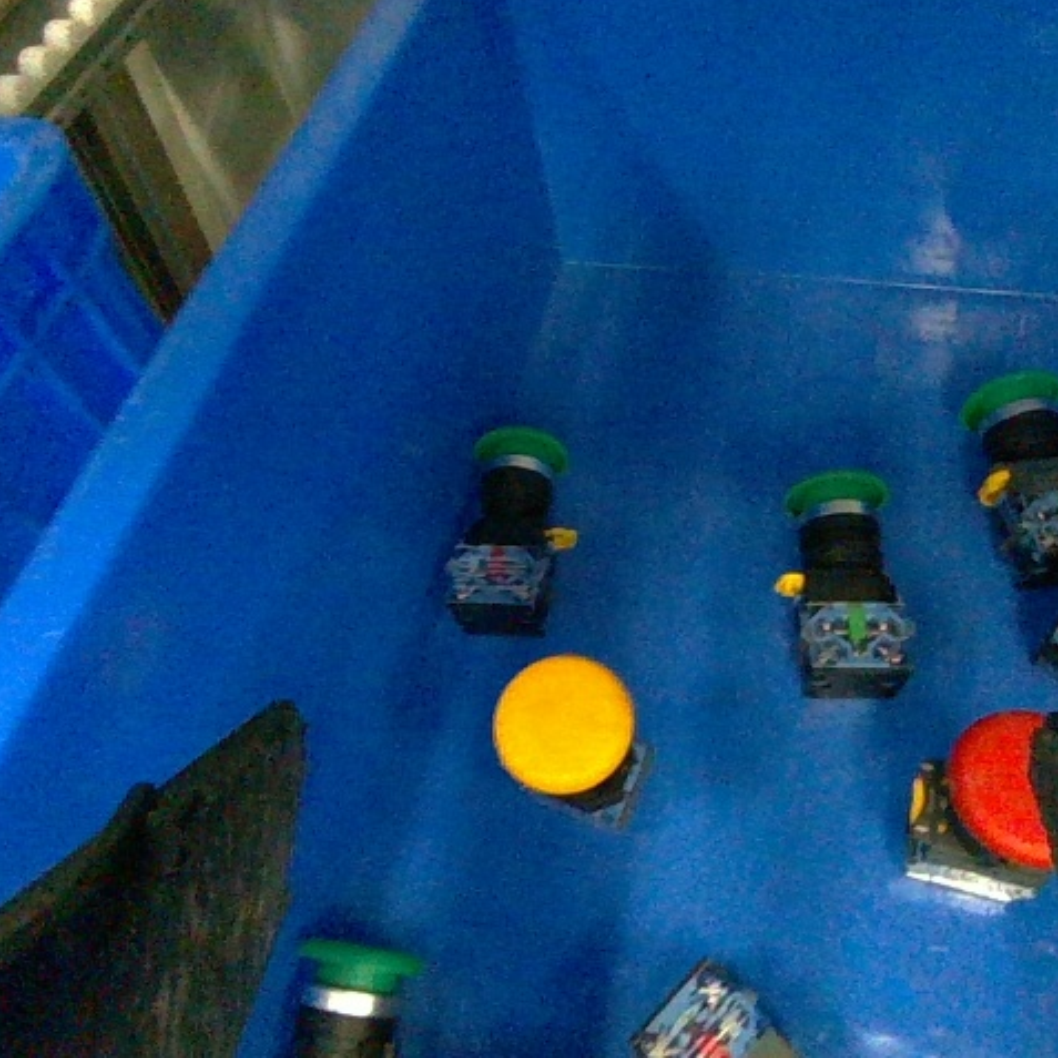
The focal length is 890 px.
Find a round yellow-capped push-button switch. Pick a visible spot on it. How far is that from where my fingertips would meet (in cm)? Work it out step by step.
Where the fingertips would meet: pixel (657, 722), depth ~ 10.2 cm
Round yellow-capped push-button switch: pixel (562, 728), depth ~ 24.1 cm
Forward = object depth - fingertip depth = 24.1 - 10.2 = 13.9 cm
Right of the fingertips ~ -1.4 cm
Down from the fingertips ~ 3.1 cm
Distance = sqrt(forward**2 + right**2 + down**2) = sqrt(13.9**2 + (-1.4)**2 + 3.1**2) = 14.3 cm
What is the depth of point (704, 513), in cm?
35.8
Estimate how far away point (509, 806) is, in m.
0.296
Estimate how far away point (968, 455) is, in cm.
35.8
